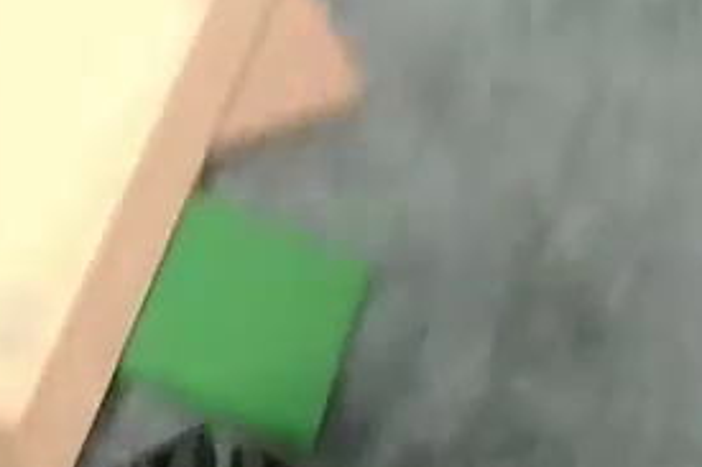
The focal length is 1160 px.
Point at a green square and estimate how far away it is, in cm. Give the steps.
Position in the image: (248, 320)
Opposite edges: (154, 283), (344, 359)
Size in pixels = sqrt((344 - 154)^2 + (359 - 283)^2) = 205 px
Physical size: about 3.5 cm
Distance from the camera = focal length * physical size / size in pixels = 1160 * 3.5 / 205 = 19.8 cm
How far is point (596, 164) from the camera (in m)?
0.237
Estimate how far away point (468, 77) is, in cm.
23.5
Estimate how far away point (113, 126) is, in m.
0.207
